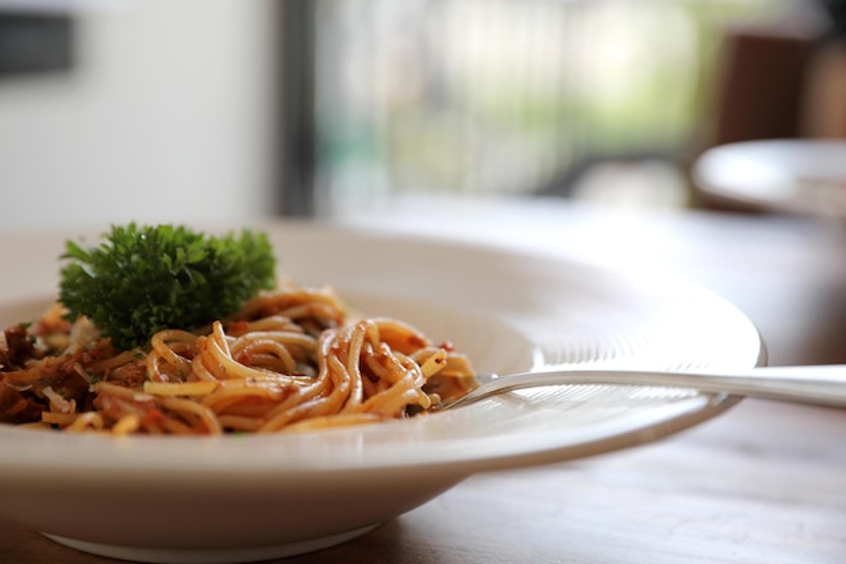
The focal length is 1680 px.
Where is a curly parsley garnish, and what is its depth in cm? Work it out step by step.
Position in the image: (162, 280)
Opposite edges: (60, 291), (273, 264)
Size in pixels = √((273 - 60)² + (291 - 264)²) = 215 px
Actual size ≈ 5.5 cm
Distance from the camera = focal length · actual size / size in pixels = 1680 · 5.5 / 215 = 43.0 cm
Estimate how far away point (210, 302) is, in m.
0.436
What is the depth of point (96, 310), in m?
0.423
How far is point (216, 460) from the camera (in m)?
0.313
